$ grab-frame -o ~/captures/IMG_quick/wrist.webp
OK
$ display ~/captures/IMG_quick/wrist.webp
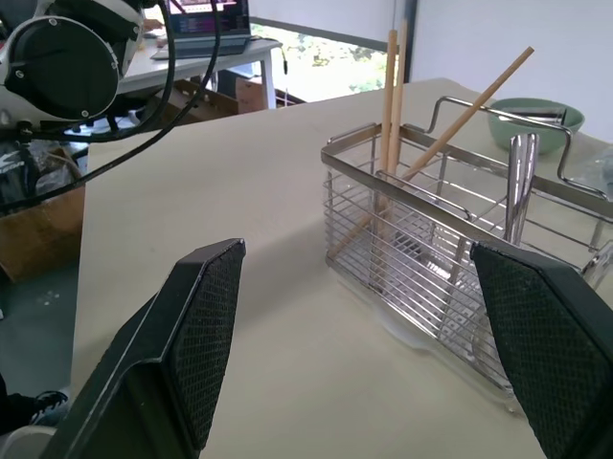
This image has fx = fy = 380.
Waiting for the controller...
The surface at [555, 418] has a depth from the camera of 6.7 centimetres.
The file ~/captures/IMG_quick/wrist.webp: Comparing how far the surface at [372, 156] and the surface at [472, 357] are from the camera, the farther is the surface at [372, 156].
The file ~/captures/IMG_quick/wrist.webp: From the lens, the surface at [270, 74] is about 141.0 centimetres away.
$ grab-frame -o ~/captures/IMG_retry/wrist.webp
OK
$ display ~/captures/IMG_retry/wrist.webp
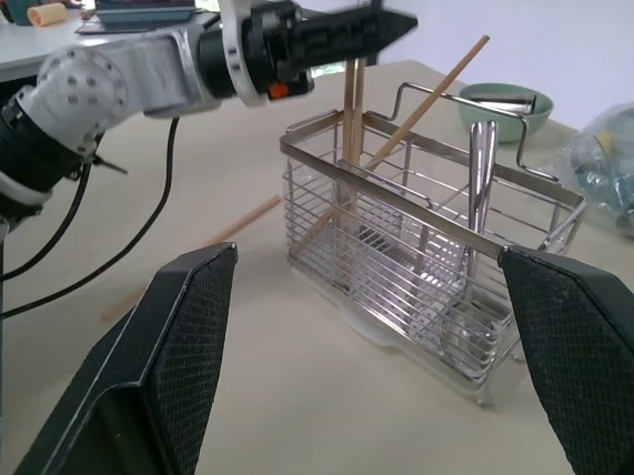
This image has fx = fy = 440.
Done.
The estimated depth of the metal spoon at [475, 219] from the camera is 31.2 centimetres.
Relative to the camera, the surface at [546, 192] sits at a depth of 27.7 centimetres.
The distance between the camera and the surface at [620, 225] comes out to 45.3 centimetres.
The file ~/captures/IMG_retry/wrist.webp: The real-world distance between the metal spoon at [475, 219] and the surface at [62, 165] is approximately 28.9 centimetres.
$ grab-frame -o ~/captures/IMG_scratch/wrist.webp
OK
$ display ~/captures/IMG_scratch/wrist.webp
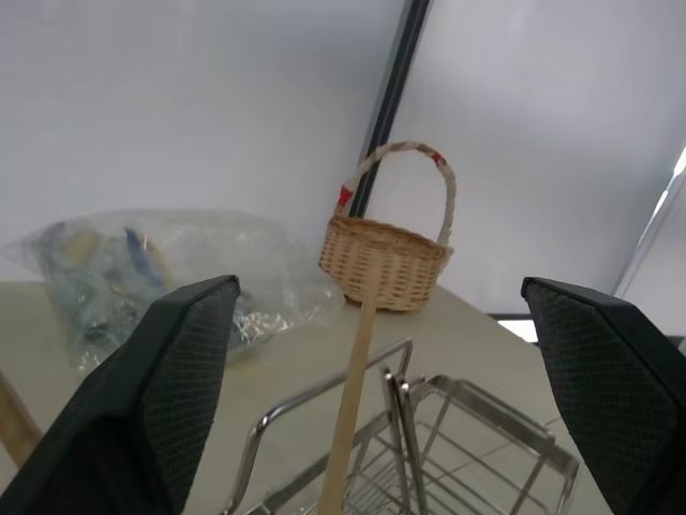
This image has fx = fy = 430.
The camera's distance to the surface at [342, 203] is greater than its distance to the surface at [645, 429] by 59.4 centimetres.
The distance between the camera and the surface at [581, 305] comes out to 7.9 centimetres.
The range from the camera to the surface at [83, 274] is 37.0 centimetres.
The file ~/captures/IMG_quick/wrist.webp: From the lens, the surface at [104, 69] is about 25.0 centimetres away.
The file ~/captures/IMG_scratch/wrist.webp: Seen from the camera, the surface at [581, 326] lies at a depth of 7.9 centimetres.
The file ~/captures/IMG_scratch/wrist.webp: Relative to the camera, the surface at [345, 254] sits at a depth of 62.2 centimetres.
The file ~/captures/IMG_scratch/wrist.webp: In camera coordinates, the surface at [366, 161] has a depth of 64.6 centimetres.
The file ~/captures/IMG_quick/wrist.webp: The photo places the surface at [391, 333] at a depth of 31.7 centimetres.
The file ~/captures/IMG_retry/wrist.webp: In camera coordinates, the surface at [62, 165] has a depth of 29.2 centimetres.
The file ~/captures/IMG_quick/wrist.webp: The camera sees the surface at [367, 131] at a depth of 33.6 centimetres.
